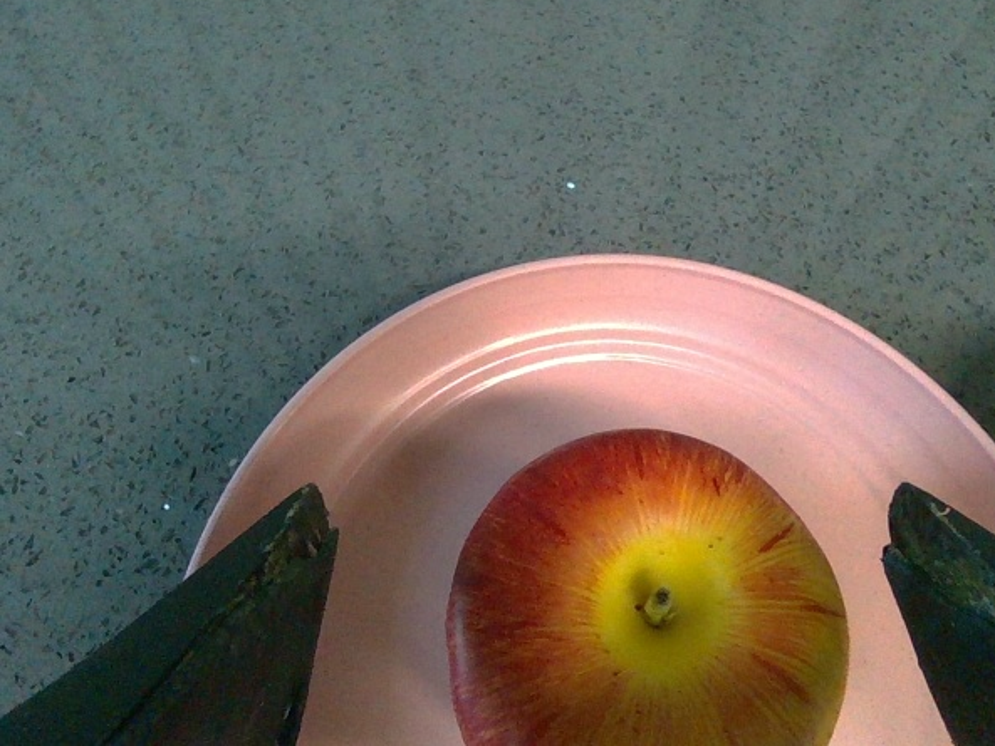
- How far do I need to slide sideways to line up with the plate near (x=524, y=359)? I need it in cm.
= left: 1.2
- How far do I need to slide sideways to line up with the apple? I need it in cm.
= right: 0.8
- From the end effector's own viewpoint, up or down to point at the apple?
= down
- Along the gripper's pointing direction, how far is the fingertip plane from the plate? I need it in cm. Number only.
= 8.6
